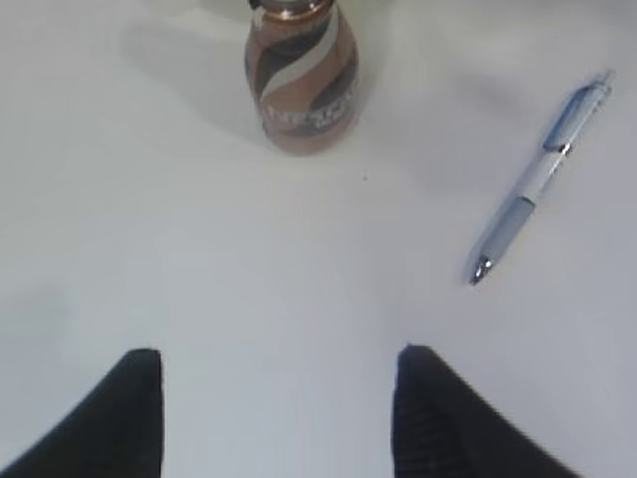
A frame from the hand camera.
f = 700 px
The distance from the camera to the coffee bottle located at 302,35 comes out to 0.296 metres.
Between the spot at 452,6 and the spot at 161,260, the distance is 0.233 metres.
The distance from the camera to the spot at 124,437 is 0.091 metres.
